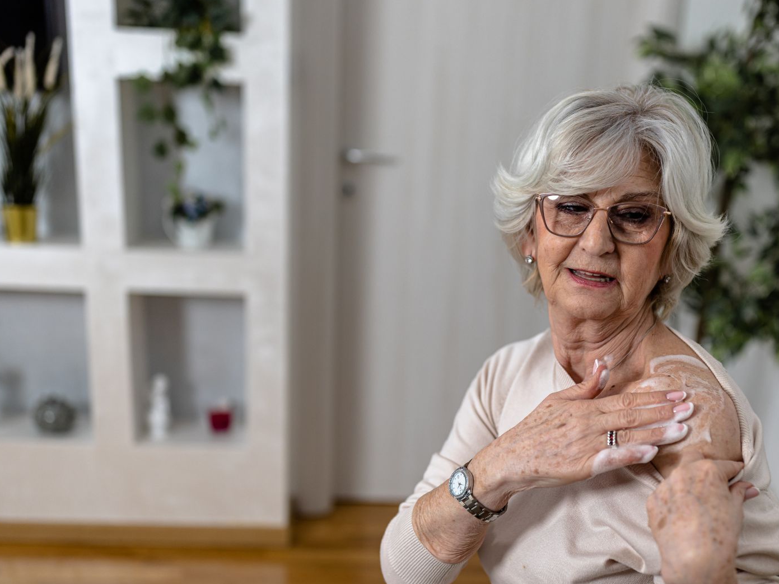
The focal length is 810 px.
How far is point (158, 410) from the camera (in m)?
2.59
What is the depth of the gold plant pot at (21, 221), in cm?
238.1
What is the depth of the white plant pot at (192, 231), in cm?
246.1
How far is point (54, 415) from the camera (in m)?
2.53
